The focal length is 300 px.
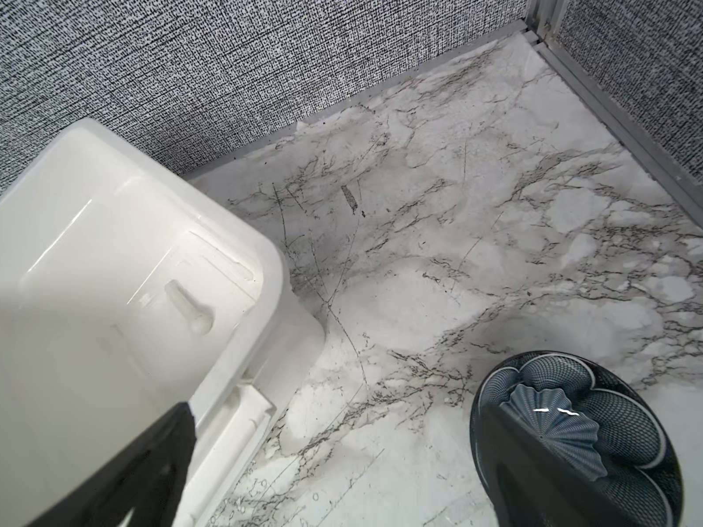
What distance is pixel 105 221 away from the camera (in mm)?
341

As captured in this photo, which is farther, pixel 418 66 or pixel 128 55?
pixel 418 66

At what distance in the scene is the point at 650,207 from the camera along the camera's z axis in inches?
11.61

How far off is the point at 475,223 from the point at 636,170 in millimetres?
160

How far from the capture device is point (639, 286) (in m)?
0.275

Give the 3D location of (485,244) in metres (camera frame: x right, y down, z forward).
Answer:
(0.140, -0.019, 0.318)

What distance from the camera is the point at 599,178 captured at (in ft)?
1.034

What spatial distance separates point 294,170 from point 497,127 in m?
0.268

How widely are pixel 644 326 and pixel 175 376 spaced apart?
1.561ft

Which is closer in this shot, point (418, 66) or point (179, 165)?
point (418, 66)

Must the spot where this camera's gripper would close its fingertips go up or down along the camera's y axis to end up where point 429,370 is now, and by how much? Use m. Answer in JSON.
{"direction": "down", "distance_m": 0.048}

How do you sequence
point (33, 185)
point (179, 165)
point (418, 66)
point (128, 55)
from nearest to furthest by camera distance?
point (33, 185) < point (128, 55) < point (418, 66) < point (179, 165)

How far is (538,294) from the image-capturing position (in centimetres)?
29.1

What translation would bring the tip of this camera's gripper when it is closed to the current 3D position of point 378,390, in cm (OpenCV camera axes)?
(3.1, 6.8, 19.9)

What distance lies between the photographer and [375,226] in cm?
35.6

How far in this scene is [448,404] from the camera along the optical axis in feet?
0.908

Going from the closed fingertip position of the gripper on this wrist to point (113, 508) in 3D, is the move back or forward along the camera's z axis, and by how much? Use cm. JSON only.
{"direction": "back", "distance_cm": 3.4}

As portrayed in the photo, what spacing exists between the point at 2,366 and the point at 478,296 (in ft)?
1.498

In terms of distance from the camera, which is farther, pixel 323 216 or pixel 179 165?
pixel 179 165

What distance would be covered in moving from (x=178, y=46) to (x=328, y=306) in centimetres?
36.7

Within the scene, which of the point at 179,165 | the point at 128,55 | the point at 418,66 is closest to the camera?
the point at 128,55

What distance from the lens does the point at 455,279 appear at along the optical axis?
0.314m

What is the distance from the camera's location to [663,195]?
296 millimetres

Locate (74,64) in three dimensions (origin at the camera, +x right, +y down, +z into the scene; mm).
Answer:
(-350, -236, 346)

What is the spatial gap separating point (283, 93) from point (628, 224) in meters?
0.449

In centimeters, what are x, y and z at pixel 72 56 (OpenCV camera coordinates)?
(-34.6, -24.0, 33.9)

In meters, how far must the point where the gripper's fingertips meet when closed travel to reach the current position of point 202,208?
0.163
